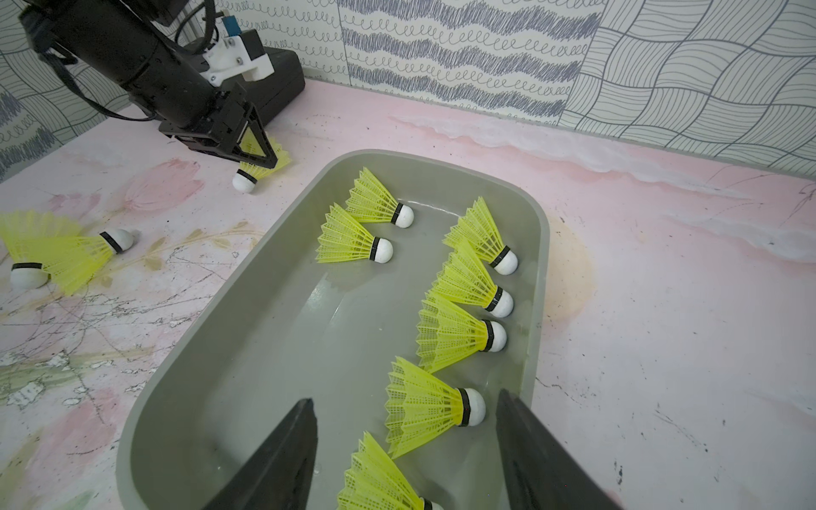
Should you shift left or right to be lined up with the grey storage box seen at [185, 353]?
left
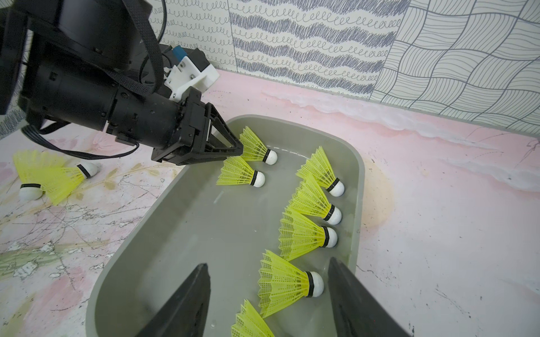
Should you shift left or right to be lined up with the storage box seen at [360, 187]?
right
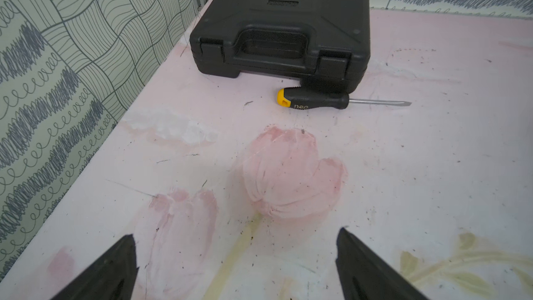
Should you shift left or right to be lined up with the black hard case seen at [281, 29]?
right
